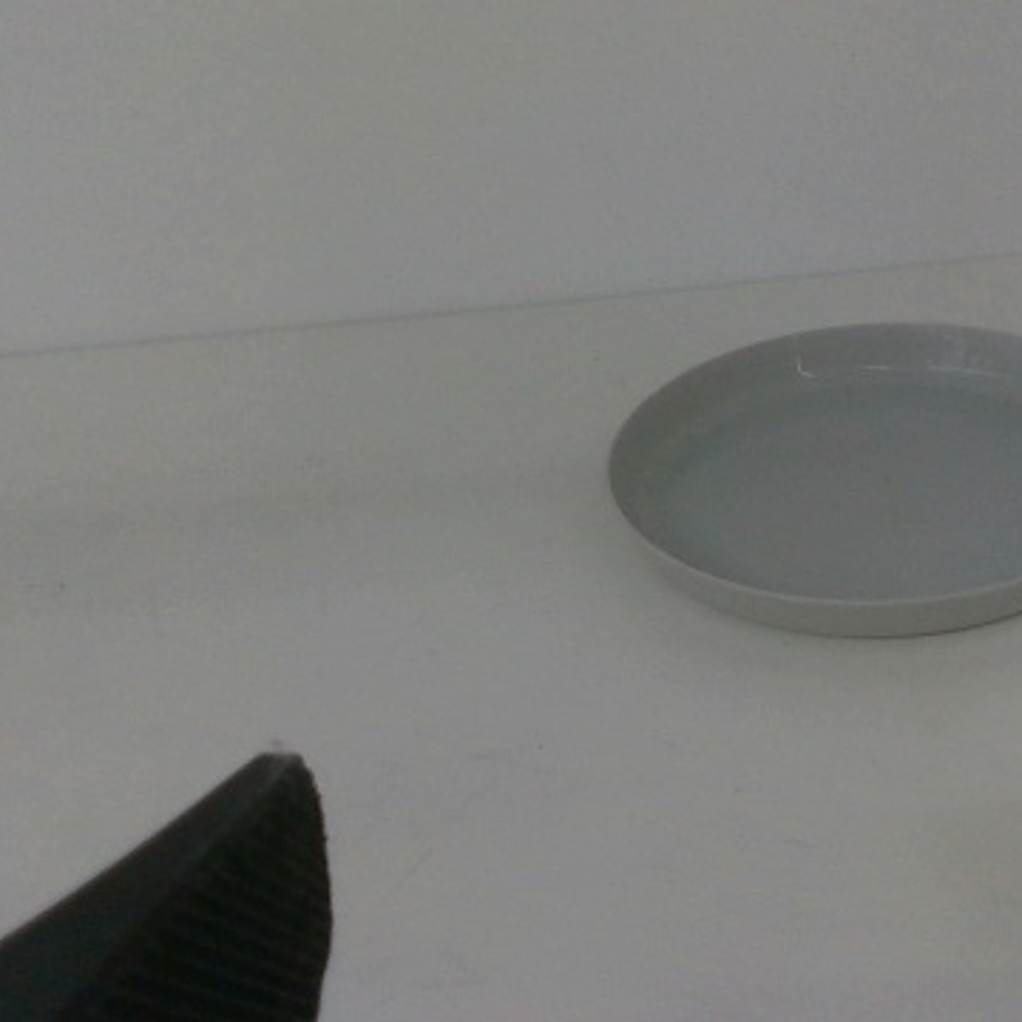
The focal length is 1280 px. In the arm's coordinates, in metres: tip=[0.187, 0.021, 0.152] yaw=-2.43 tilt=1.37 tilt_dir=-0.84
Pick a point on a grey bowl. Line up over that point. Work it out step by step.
Grey bowl: at (887, 469)
Going straight down, the gripper lands: below the picture
Gap right in the picture ~ 0.064 m
Gap up in the picture ~ 0.312 m
Picture right, in the arm's axes = (cos(yaw), sin(yaw)) = (cos(-2.43), sin(-2.43)) = (-0.757, -0.653)
Picture up, in the arm's axes = (-sin(yaw), cos(yaw)) = (0.653, -0.757)
Move = gap right * picture right + gap up * picture up = 0.064 * (-0.757, -0.653) + 0.312 * (0.653, -0.757) = (0.155, -0.278) m
Goal = tip + move = (0.187, 0.021) + (0.155, -0.278) = (0.342, -0.257) m
Distance to move = sqrt(0.155**2 + (-0.278)**2) = 0.318 m
Already lined up (within 0.02 m)? 0.318 >= 0.02, so no
